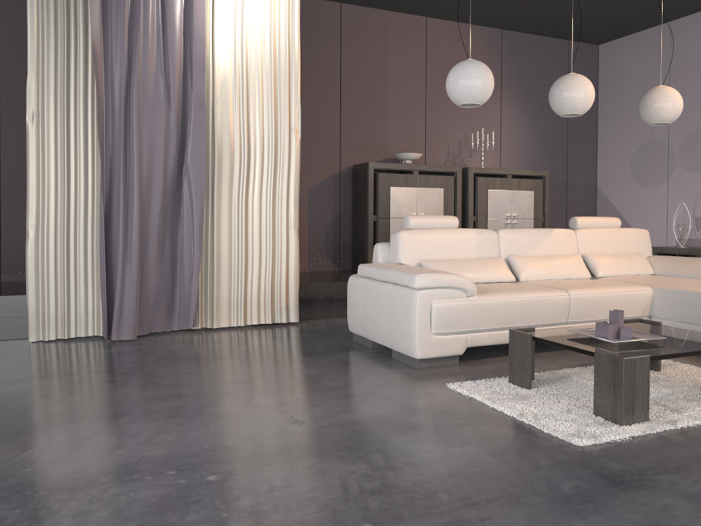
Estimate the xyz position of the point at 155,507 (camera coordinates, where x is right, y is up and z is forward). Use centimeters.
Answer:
(-56, -79, 173)

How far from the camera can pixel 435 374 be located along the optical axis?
3.25 metres

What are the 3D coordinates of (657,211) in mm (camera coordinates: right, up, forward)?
(3429, 235, 6772)

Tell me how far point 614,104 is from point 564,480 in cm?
637

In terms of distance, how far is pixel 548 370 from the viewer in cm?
335

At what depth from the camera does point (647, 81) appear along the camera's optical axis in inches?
271

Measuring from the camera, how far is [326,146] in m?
6.08

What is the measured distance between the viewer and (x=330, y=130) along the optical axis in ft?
20.0

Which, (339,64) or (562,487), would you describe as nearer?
(562,487)

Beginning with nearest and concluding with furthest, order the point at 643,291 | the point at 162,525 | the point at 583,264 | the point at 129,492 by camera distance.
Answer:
the point at 162,525 → the point at 129,492 → the point at 643,291 → the point at 583,264

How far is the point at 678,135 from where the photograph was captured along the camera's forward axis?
6.53 metres

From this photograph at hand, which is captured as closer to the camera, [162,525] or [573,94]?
[162,525]

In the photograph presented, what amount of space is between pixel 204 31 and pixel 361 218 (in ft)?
7.92

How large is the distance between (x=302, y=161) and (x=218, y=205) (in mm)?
1655

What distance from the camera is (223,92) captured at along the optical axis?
14.7 feet

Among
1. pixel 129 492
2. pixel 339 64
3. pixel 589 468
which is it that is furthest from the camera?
pixel 339 64

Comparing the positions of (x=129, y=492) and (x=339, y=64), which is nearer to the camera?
(x=129, y=492)

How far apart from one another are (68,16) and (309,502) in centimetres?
364

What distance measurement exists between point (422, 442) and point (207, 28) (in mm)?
3420

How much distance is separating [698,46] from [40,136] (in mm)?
6262

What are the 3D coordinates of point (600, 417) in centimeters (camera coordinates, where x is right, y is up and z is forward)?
(103, -76, 250)

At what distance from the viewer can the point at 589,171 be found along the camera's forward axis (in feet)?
24.6

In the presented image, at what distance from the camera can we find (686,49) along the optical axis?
6.43m
